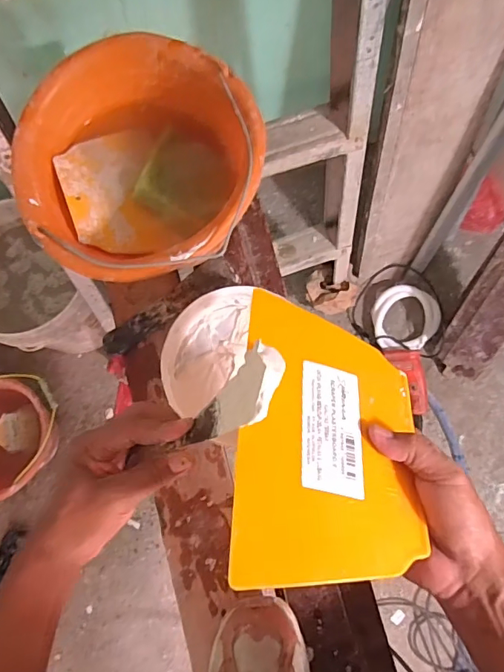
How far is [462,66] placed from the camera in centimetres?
78.0

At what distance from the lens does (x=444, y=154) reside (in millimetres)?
978

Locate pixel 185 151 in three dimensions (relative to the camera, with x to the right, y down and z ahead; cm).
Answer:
(-7.8, -21.9, 56.9)

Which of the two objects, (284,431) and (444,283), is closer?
(284,431)

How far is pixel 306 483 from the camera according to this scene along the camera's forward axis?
0.33m

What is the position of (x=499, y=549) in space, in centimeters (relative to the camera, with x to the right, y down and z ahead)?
(17.9, 15.4, 34.7)

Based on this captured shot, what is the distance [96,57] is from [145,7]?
326mm

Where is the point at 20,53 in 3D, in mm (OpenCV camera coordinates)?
(-380, -463, 788)

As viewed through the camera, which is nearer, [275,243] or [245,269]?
[245,269]

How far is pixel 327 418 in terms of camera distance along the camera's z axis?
0.36 metres

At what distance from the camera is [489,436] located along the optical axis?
4.162 feet

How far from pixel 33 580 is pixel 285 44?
3.210ft

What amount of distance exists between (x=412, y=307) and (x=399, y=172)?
1.504 feet

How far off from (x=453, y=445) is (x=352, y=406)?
3.316ft

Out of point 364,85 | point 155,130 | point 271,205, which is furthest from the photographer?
point 271,205

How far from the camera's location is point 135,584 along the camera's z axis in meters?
1.22

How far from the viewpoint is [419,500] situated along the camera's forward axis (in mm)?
355

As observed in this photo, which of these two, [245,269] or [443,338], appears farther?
[443,338]

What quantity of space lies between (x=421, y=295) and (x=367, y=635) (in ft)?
3.02

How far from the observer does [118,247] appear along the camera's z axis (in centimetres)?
52.1

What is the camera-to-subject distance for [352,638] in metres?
0.54

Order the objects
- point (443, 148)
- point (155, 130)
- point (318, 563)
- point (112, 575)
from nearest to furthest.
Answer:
point (318, 563) < point (155, 130) < point (443, 148) < point (112, 575)

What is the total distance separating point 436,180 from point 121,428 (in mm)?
922
